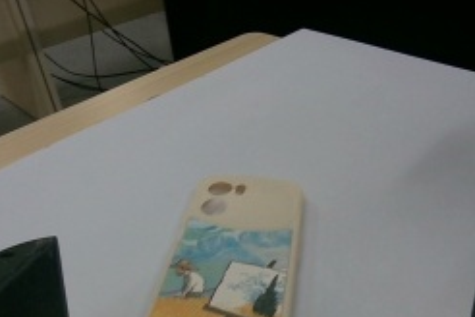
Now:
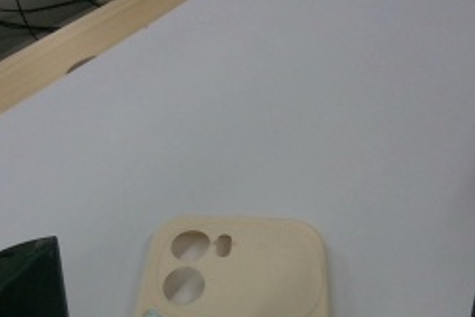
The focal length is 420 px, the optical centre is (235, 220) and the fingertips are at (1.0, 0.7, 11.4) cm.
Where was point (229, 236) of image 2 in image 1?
[244, 185]
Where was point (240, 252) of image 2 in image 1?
[250, 193]
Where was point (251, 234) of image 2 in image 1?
[258, 185]
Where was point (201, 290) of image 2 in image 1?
[224, 209]
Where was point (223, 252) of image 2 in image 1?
[239, 192]
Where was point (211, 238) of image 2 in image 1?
[233, 185]
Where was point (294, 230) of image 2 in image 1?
[285, 185]
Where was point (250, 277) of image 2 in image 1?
[254, 205]
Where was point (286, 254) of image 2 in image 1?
[278, 196]
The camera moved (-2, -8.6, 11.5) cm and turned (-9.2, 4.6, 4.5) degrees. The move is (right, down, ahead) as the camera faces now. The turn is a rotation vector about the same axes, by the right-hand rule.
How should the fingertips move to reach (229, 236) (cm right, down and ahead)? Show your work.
Same point in image 1: (244, 185)
Lens distortion: small
Without the rotation = (244, 185) rotated by (9.2, -4.6, -4.5) degrees = (204, 116)
Disparity in y = 116 − 236 = -120 px
Pixels from centre = 116 − 220 = -104 px
Depth = (focal length × move down − pixels from centre × move ahead) ÷ disparity = (420 × (-8.6) − (-104) × 11.5) ÷ (-120) = (-3612 − (-1196)) ÷ (-120) = -2416 ÷ (-120) = 20.1 cm
Right of the camera = (x − centre x) × depth ÷ focal length = (229 − 235) × 20.1 ÷ 420 = -0.3 cm
Down from the camera = (y − centre y) × depth ÷ focal length = (236 − 220) × 20.1 ÷ 420 = 0.8 cm
Offset = (right, down, depth) − fingertips = (-0.3, 0.8, 20.1) − (1.0, 0.7, 11.4) = (-1.3, 0.1, 8.7) cm
Between the fingers? no
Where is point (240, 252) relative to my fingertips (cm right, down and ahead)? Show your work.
Same point in image 1: (250, 193)
Lens distortion: small
Without the rotation = (250, 193) rotated by (9.2, -4.6, -4.5) degrees = (211, 124)
Disparity in y = 124 − 252 = -128 px
Pixels from centre = 124 − 220 = -96 px
Depth = (focal length × move down − pixels from centre × move ahead) ÷ disparity = (420 × (-8.6) − (-96) × 11.5) ÷ (-128) = (-3612 − (-1104)) ÷ (-128) = -2508 ÷ (-128) = 19.6 cm
Right of the camera = (x − centre x) × depth ÷ focal length = (240 − 235) × 19.6 ÷ 420 = 0.2 cm
Down from the camera = (y − centre y) × depth ÷ focal length = (252 − 220) × 19.6 ÷ 420 = 1.5 cm
Offset = (right, down, depth) − fingertips = (0.2, 1.5, 19.6) − (1.0, 0.7, 11.4) = (-0.8, 0.8, 8.2) cm
Between the fingers? no
